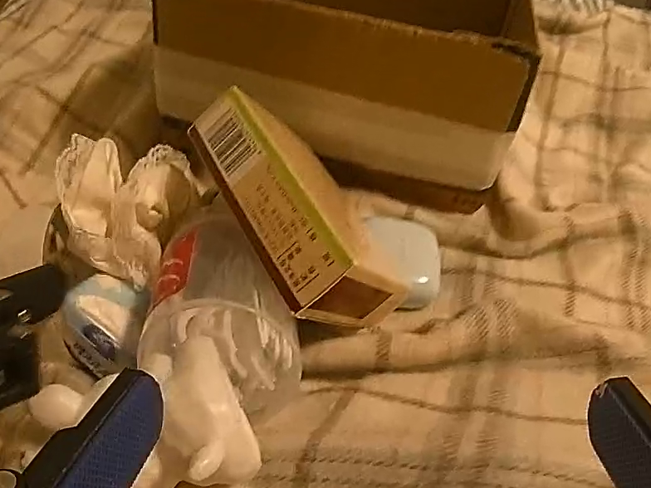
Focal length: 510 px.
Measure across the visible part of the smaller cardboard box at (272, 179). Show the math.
True size ≈ 11.9 cm
Edge pixels: (219, 97), (366, 326)
Apparent size = √((366 − 219)² + (326 − 97)²) = 272 px
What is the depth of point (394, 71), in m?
0.254
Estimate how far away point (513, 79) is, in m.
0.247
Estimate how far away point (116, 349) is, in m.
0.177
